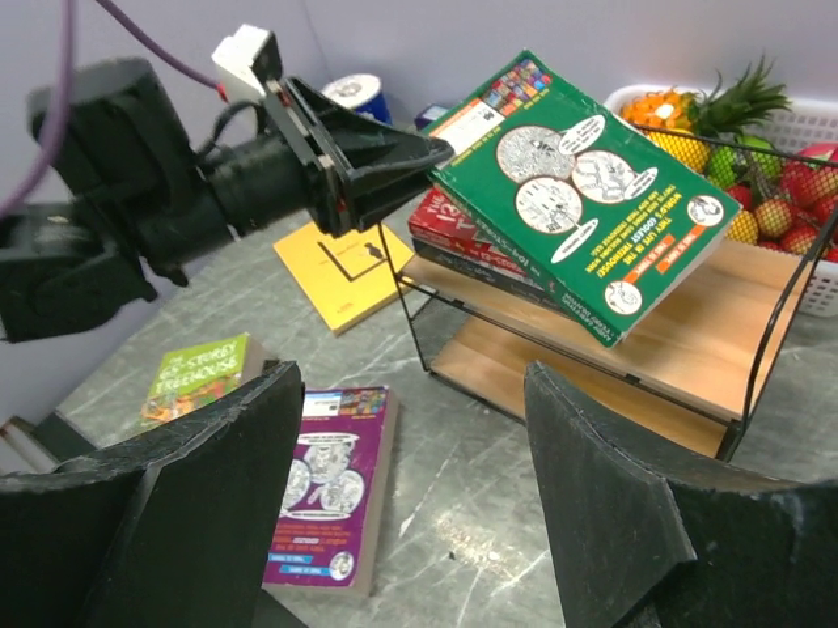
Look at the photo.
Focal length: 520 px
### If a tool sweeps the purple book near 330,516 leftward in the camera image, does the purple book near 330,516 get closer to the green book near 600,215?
no

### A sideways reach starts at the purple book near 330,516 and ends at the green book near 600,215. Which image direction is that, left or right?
right

